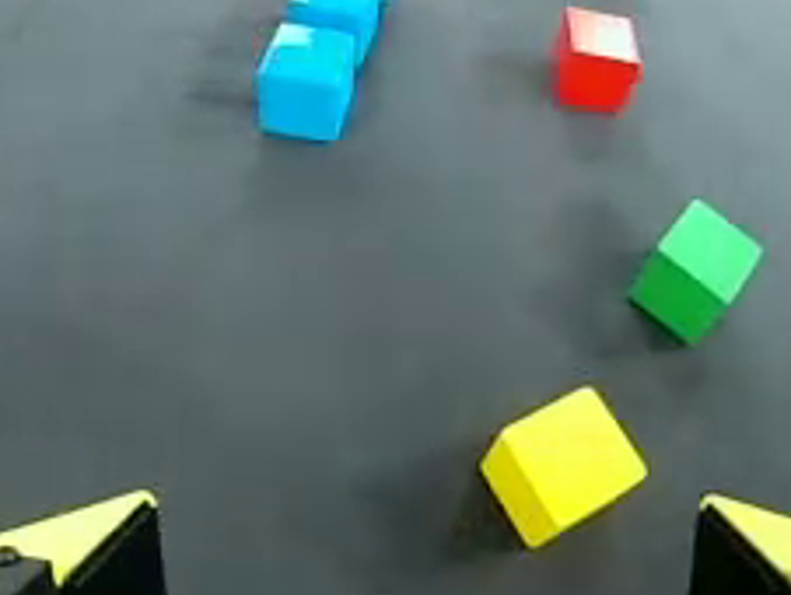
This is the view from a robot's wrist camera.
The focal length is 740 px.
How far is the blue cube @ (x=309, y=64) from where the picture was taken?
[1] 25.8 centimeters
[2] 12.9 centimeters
1
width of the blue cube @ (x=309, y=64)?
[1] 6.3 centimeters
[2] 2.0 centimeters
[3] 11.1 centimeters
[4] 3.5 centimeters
4
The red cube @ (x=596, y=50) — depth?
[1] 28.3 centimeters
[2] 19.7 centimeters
1
